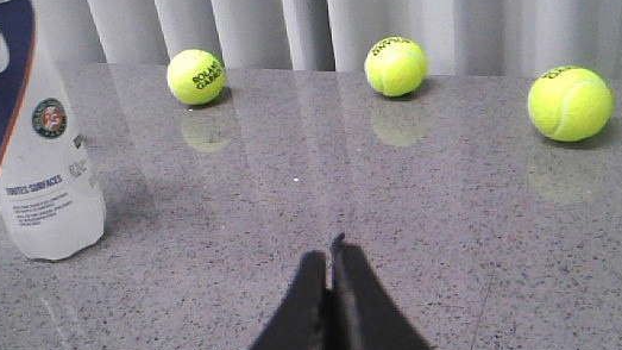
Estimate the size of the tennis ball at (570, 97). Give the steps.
True span ≈ 6.3 cm
Edge pixels: (570, 67), (570, 141)
Span in pixels = 141 - 67 = 74 px
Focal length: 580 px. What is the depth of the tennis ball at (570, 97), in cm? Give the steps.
Distance from the camera = focal length × true span / span in pixels = 580 × 6.3 / 74 = 49.4 cm
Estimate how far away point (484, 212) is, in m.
0.450
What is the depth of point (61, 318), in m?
0.409
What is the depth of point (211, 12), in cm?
86.4
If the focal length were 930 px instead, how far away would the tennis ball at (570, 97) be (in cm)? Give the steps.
Distance from the camera = focal length × true span / span in pixels = 930 × 6.3 / 74 = 79.2 cm
